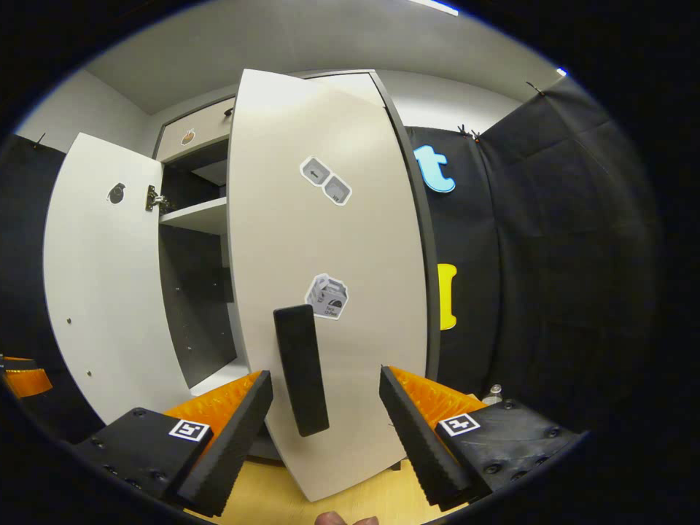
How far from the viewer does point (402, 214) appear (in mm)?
308

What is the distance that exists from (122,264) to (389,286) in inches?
16.61

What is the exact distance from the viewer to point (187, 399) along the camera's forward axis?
0.32 metres

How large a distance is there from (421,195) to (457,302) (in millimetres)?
780

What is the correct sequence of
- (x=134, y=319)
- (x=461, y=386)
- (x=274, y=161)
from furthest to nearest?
(x=461, y=386)
(x=134, y=319)
(x=274, y=161)

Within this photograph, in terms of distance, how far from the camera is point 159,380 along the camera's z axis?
267mm

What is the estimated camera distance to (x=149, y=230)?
0.32 metres

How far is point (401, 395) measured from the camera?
10.0 cm

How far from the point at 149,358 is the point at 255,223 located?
36.3 centimetres

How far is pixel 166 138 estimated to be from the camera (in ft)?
1.08

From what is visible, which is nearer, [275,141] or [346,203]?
[275,141]

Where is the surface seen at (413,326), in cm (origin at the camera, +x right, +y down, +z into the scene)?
(9.1, 9.9, 30.6)

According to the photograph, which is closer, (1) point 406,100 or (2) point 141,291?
(2) point 141,291

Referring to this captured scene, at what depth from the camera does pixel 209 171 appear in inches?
19.25

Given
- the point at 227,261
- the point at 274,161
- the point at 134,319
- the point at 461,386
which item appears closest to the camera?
the point at 274,161

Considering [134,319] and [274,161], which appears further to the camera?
[134,319]

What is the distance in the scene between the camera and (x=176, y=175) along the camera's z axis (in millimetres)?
398

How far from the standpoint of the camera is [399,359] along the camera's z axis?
0.955 feet

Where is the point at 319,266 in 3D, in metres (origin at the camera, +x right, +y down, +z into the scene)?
(-0.030, 0.005, 0.230)

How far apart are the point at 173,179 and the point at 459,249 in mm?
1058

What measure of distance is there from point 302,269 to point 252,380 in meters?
0.13

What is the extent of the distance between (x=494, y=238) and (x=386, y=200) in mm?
931

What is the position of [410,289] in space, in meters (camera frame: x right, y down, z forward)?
(0.082, 0.041, 0.305)
